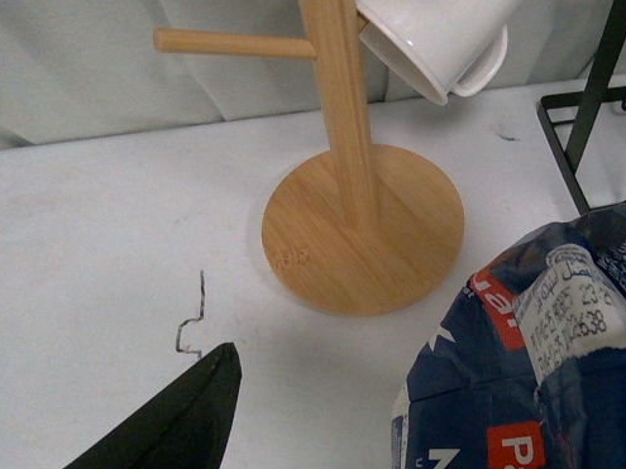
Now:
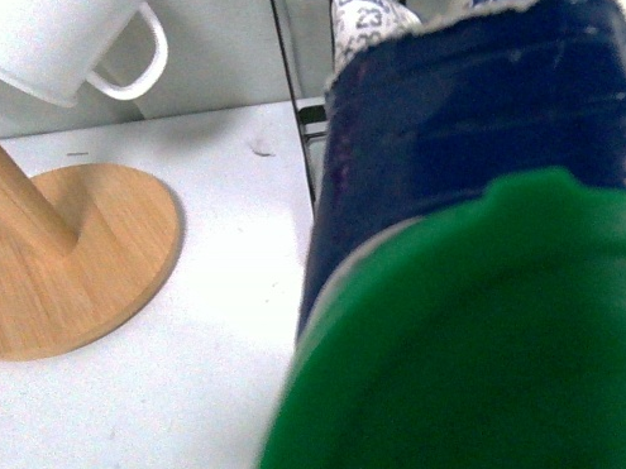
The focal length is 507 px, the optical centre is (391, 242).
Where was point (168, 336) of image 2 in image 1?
hidden
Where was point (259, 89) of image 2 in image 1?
[500, 75]
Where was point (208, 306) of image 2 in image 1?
hidden
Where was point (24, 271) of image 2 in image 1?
[344, 240]
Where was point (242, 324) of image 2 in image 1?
hidden
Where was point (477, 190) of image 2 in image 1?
moved
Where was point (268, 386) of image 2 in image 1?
hidden
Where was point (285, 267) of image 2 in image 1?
hidden
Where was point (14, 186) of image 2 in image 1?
[370, 170]
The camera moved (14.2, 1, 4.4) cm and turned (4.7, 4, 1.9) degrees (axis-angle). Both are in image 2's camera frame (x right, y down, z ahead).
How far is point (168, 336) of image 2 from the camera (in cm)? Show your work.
In image 1: hidden, so can't triangulate
Estimated depth ≈ 25.2 cm
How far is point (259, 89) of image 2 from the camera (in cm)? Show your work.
In image 1: (500, 75)
Lens distortion: small
With the camera's turn undone = (500, 75) rotated by (-4.7, -4, -1.9) degrees = (457, 119)
Shift in x = 457 − 259 = 198 px
Pixels from centre = 457 − 391 = 66 px
Depth = (focal length × move right − pixels from centre × move ahead) ÷ shift = (507 × 14.2 − 66 × 4.4) ÷ 198 = (7199.4 − 290.4) ÷ 198 = 6909 ÷ 198 = 34.9 cm
